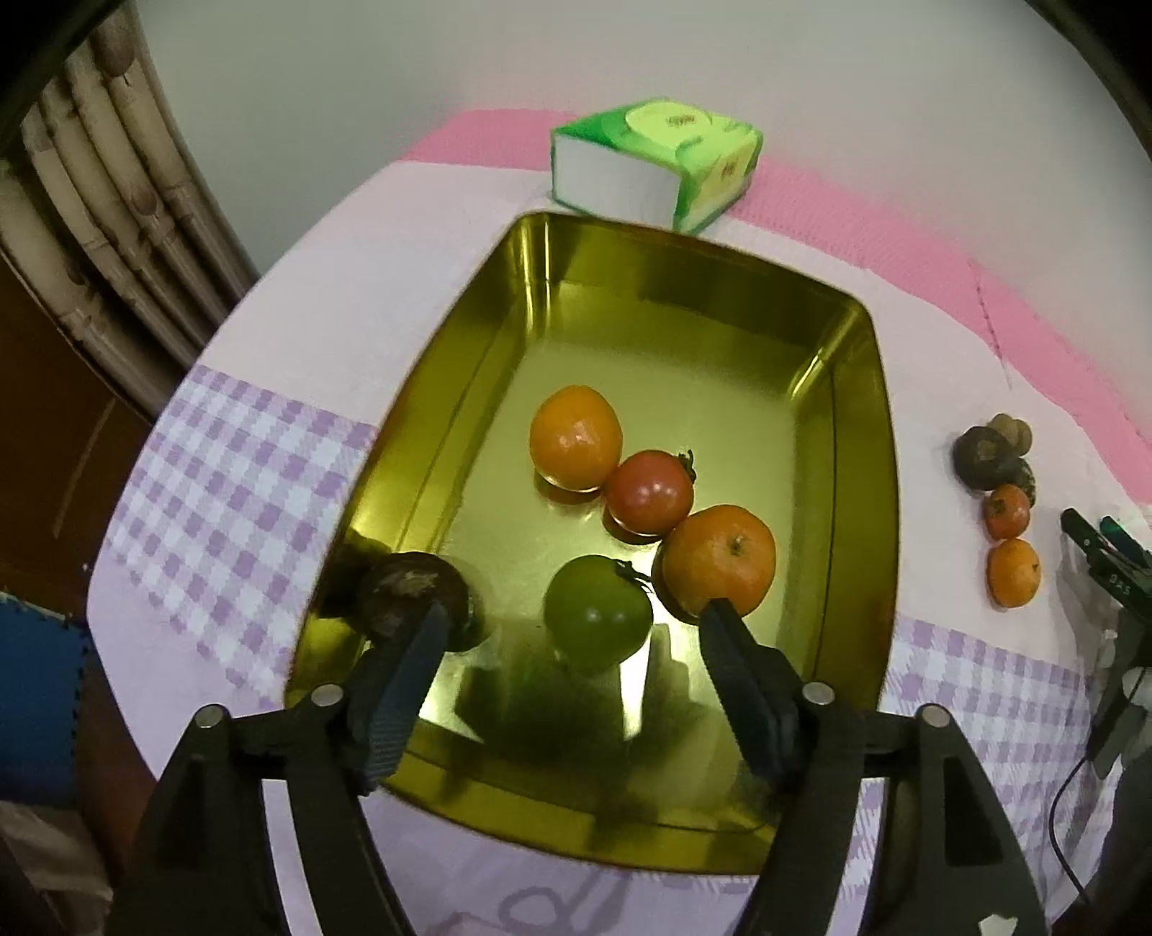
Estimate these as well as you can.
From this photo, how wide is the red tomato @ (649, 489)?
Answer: About 1.3 inches.
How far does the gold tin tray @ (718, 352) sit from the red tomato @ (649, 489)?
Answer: About 4.0 inches.
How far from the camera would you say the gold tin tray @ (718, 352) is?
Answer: About 8.2 inches.
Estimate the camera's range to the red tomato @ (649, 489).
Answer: About 6.0 inches.
